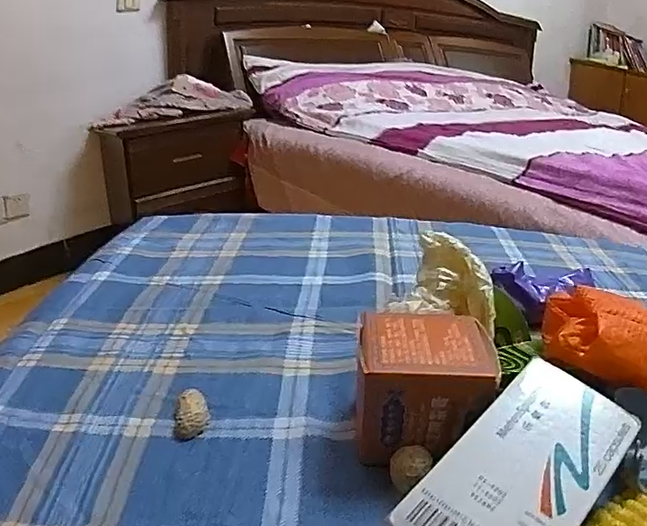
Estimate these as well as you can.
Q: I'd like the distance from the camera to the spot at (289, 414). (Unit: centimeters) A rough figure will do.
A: ~23 cm.
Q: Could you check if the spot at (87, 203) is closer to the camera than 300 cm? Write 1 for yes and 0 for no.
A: 1
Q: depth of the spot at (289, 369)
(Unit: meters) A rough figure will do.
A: ~0.26 m.
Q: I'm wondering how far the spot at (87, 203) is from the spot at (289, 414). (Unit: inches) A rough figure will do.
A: ~74 in.
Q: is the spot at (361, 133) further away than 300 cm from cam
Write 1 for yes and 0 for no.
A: 0
